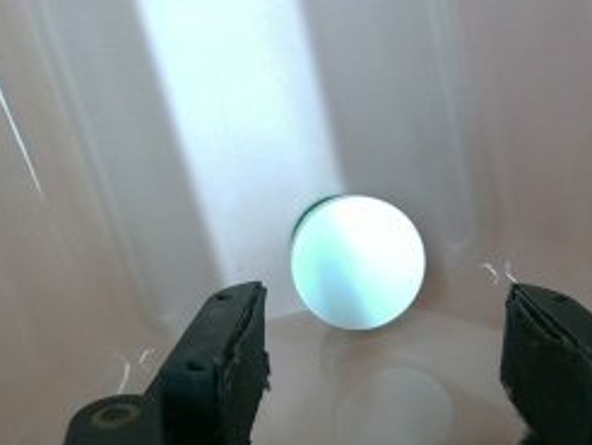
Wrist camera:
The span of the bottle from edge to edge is 1.5 in.
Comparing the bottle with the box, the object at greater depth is the box.
